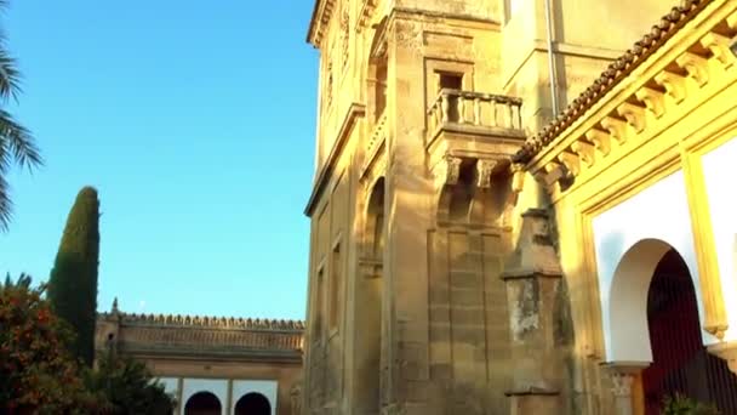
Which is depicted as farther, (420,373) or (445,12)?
(445,12)

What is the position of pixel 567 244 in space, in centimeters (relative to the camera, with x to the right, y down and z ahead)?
(283, 52, 1070)

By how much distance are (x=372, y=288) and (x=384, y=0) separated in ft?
20.6

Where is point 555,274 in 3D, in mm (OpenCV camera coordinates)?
(2676, 961, 10781)

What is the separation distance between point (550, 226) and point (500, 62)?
450 cm

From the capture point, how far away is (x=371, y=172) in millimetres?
16125

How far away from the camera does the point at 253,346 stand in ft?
107

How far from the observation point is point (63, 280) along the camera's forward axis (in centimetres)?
2409

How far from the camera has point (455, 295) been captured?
41.9 ft

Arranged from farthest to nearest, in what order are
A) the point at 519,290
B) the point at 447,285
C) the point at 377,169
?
the point at 377,169 > the point at 447,285 > the point at 519,290

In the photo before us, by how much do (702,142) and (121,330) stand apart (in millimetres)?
28126

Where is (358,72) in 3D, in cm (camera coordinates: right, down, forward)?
(-25, -332, 1852)

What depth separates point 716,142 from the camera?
7.83m

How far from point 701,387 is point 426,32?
777cm

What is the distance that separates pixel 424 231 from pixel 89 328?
15348 millimetres

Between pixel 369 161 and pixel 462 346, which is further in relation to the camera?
pixel 369 161

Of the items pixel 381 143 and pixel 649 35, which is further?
pixel 381 143

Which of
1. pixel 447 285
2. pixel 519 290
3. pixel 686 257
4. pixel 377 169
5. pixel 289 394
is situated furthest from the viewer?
pixel 289 394

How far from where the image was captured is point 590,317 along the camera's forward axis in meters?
9.95

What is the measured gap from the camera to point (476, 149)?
1234 centimetres

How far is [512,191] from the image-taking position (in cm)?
1282

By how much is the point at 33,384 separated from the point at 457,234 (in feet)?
23.3

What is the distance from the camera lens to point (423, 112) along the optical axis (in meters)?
13.7
